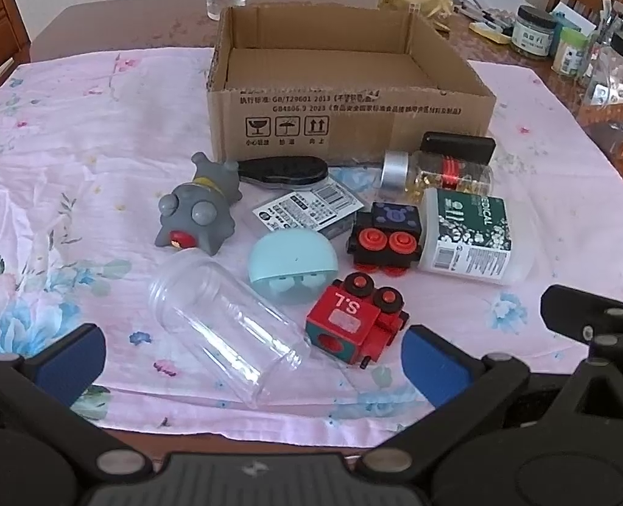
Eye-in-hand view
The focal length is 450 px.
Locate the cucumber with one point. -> I'd need a view that shows the cucumber, and this one doesn't.
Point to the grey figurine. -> (199, 214)
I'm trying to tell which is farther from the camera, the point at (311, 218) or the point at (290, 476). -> the point at (311, 218)
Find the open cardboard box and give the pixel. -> (348, 110)
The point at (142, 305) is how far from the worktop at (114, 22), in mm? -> about 582 mm
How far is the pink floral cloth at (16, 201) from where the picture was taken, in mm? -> about 327 mm
